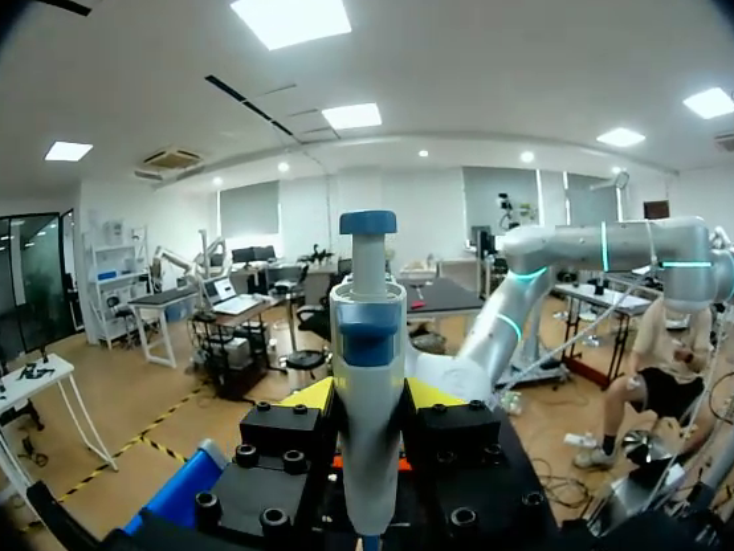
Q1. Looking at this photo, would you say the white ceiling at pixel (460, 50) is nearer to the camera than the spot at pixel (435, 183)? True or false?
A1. True

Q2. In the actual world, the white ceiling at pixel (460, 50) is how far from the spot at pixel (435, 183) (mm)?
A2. Between the white ceiling at pixel (460, 50) and the spot at pixel (435, 183), the distance is 3689 mm.

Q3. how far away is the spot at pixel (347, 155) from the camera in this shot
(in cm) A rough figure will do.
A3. Relative to the camera, the spot at pixel (347, 155) sits at a depth of 422 cm.

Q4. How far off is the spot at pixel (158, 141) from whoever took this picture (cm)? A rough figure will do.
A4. Along the camera's viewing axis, the spot at pixel (158, 141) is 236 cm out.

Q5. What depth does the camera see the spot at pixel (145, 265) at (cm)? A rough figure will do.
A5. The distance from the camera to the spot at pixel (145, 265) is 377 cm.

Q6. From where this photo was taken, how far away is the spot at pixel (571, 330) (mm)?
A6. In this image, the depth of the spot at pixel (571, 330) is roughly 2801 mm.

